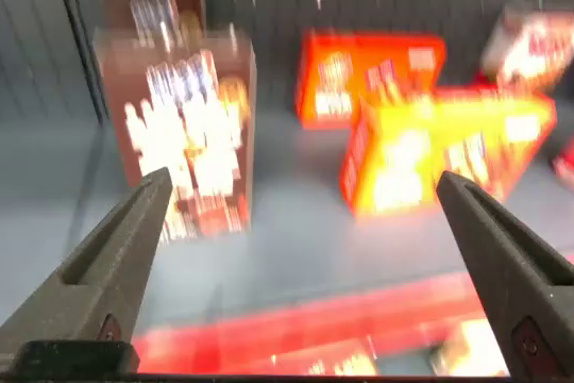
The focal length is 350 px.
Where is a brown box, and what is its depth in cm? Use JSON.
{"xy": [181, 112], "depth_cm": 24.9}
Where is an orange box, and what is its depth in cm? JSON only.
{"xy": [349, 62], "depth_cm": 43.3}
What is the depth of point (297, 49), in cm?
45.7
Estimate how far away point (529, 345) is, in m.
0.077
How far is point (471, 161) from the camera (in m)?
0.335
